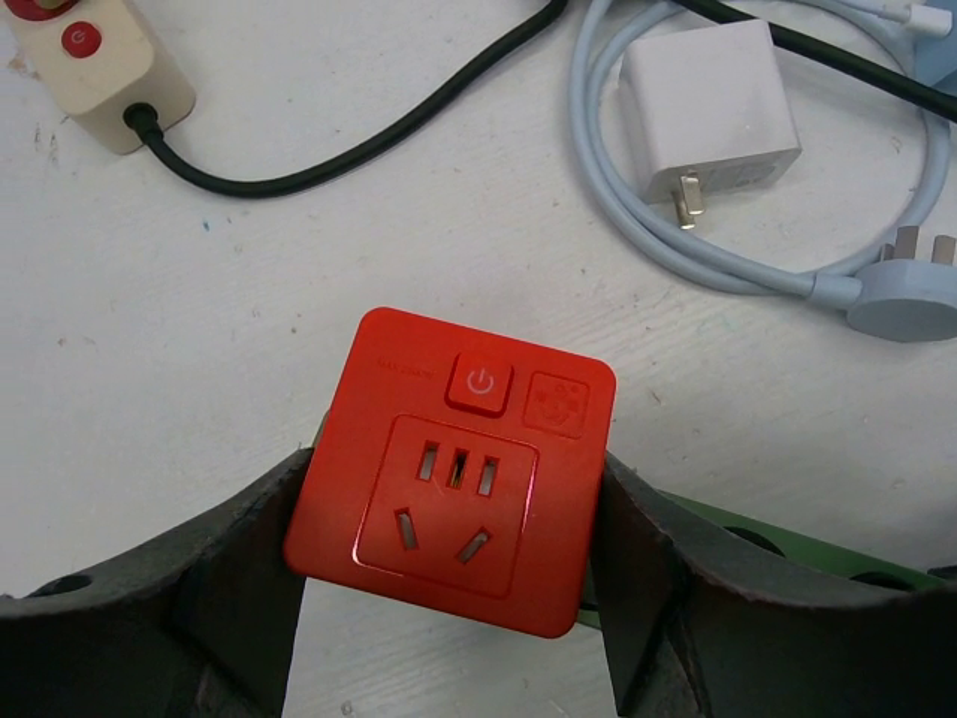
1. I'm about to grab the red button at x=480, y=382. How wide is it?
0.5 inches
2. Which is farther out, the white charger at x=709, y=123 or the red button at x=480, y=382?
the white charger
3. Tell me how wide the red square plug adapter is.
2.3 inches
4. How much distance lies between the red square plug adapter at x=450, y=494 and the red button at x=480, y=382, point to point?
0.9 inches
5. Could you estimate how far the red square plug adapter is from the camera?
4.6 inches
